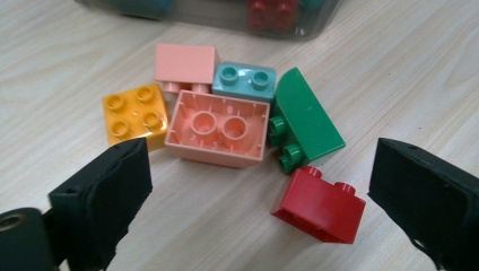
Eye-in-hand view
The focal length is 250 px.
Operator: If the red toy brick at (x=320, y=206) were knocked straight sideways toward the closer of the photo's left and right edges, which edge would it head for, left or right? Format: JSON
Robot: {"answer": "right"}
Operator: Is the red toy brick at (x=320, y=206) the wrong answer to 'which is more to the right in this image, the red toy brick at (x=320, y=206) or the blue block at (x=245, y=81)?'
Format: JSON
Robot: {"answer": "no"}
